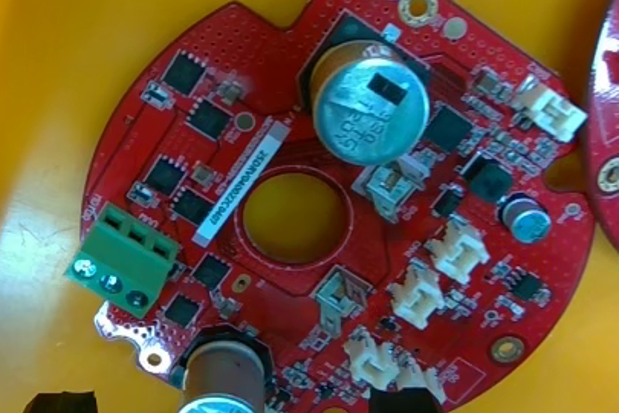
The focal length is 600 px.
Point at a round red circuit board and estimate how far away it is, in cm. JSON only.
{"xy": [252, 81], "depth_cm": 10.2}
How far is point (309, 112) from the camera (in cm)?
10.4
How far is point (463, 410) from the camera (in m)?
0.144
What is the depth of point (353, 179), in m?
0.106
